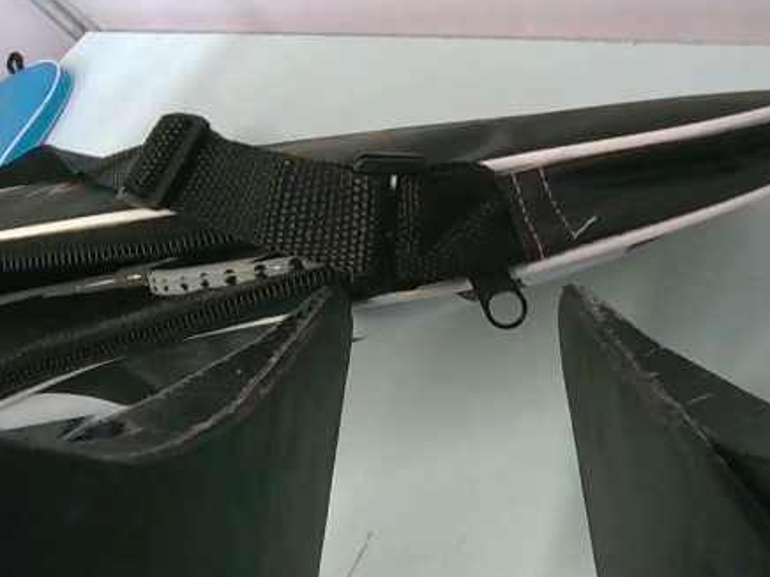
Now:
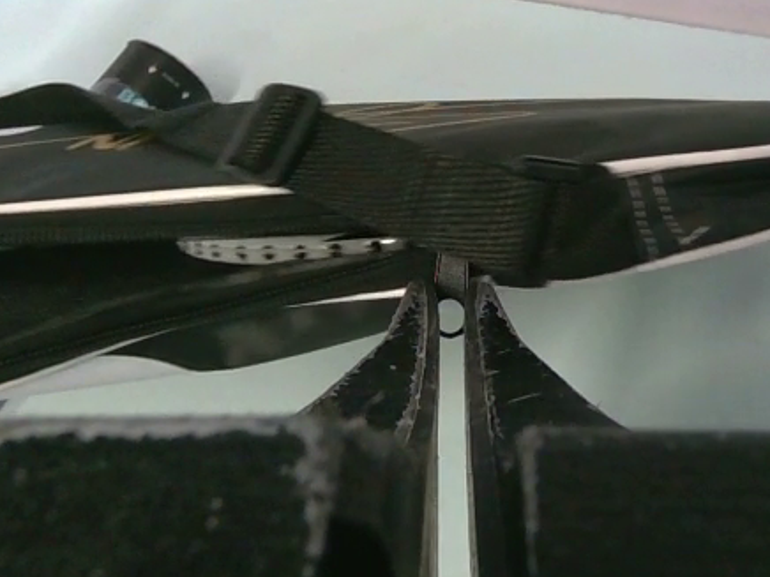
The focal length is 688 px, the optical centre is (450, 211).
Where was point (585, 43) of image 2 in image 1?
[594, 73]
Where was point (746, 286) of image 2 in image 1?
[757, 297]
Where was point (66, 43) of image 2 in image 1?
[133, 127]
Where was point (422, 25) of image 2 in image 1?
[442, 75]
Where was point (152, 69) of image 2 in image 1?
hidden
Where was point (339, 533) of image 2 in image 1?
on the gripper
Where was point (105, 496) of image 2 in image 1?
on the gripper
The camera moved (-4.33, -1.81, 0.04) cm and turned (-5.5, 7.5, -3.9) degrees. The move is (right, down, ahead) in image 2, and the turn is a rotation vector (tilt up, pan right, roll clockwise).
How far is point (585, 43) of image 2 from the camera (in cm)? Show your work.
Same point in image 1: (594, 73)
Lens distortion: small
Corrected for the turn = (594, 73) rotated by (5.5, -7.5, 3.9) degrees = (516, 13)
Shift in x = 516 - 585 = -69 px
Pixels from centre = 516 - 450 = 66 px
Depth = (focal length · move right - pixels from centre · move ahead) / shift = (688 · (-4.33) - 66 · 0.04) / (-69) = (-2979.04 - 2.64) / (-69) = -2981.68 / (-69) = 43.2 cm
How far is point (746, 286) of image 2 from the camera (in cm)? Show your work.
Same point in image 1: (757, 297)
Lens distortion: small
Corrected for the turn = (757, 297) rotated by (5.5, -7.5, 3.9) degrees = (648, 245)
Shift in x = 648 - 746 = -98 px
Pixels from centre = 648 - 450 = 198 px
Depth = (focal length · move right - pixels from centre · move ahead) / shift = (688 · (-4.33) - 198 · 0.04) / (-98) = (-2979.04 - 7.92) / (-98) = -2986.96 / (-98) = 30.5 cm
